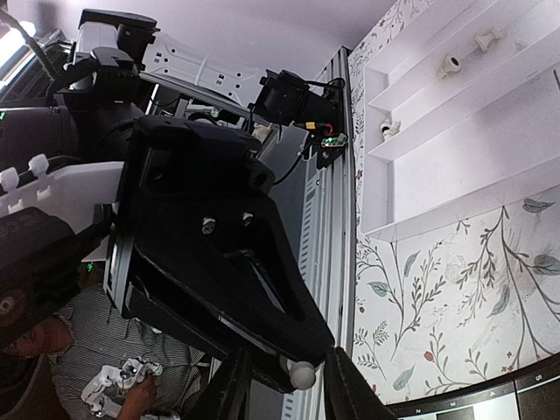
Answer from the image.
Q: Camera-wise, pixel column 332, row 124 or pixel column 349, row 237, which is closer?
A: pixel column 349, row 237
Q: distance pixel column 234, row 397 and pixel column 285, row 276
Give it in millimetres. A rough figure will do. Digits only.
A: 59
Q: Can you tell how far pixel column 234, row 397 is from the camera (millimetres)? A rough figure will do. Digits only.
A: 64
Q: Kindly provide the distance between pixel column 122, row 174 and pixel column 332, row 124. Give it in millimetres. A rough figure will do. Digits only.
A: 429
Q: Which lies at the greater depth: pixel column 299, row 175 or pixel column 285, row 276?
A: pixel column 299, row 175
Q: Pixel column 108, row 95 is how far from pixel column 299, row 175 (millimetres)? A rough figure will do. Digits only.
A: 437
